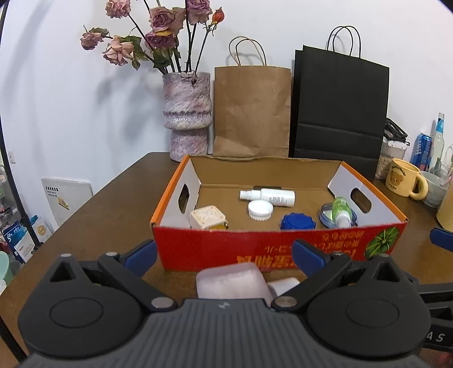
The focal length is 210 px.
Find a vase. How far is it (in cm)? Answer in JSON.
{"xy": [187, 104], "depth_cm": 48.1}
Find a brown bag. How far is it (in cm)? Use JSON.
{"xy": [252, 97], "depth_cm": 51.3}
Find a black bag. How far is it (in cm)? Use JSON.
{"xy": [340, 93], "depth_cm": 42.8}
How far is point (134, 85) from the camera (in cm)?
59.1
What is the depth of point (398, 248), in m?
0.26
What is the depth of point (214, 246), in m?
0.21
